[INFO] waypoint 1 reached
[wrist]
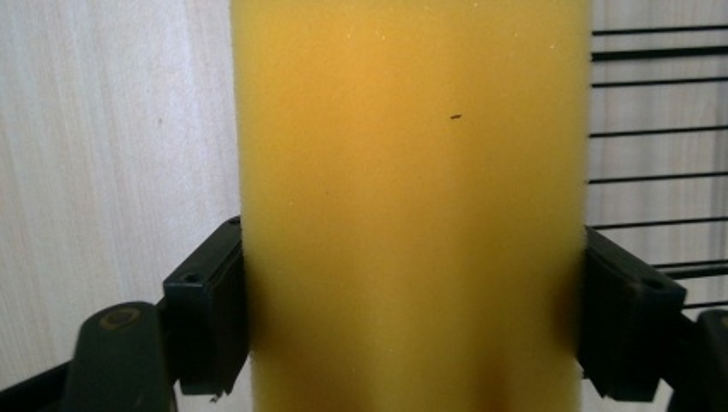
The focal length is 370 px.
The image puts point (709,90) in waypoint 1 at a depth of 17 cm.
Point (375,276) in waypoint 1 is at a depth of 6 cm.
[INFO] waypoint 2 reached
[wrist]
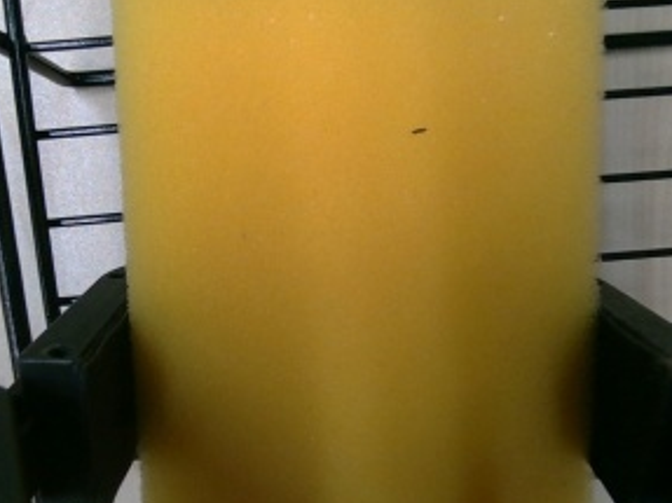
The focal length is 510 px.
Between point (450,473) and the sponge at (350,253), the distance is 3 cm.
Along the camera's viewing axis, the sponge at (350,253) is 6 cm out.
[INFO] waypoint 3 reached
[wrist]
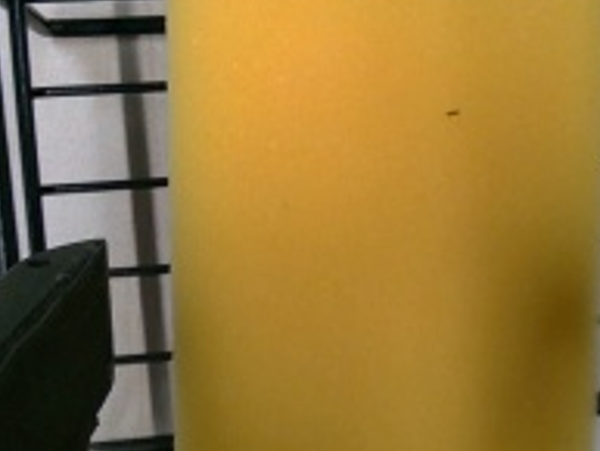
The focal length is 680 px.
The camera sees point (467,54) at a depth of 10 cm.
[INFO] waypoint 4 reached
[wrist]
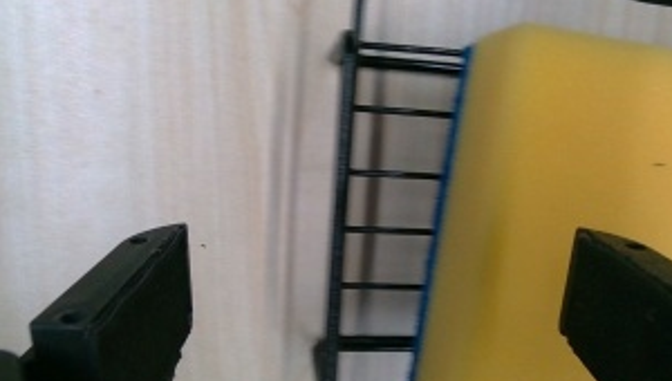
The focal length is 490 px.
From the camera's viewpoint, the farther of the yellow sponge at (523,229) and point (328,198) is point (328,198).
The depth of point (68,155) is 16 cm.
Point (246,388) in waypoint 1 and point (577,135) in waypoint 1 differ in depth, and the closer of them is point (577,135) in waypoint 1.
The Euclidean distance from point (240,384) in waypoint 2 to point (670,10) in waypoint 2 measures 16 cm.
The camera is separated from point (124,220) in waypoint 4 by 17 cm.
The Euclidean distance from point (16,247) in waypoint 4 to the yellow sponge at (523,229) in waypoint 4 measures 16 cm.
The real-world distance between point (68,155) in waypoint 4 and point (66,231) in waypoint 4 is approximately 3 cm.
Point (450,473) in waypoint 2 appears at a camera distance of 6 cm.
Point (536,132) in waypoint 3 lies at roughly 10 cm from the camera.
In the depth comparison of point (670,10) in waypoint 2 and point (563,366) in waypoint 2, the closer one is point (563,366) in waypoint 2.
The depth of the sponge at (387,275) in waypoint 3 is 10 cm.
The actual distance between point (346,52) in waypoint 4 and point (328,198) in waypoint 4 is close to 5 cm.
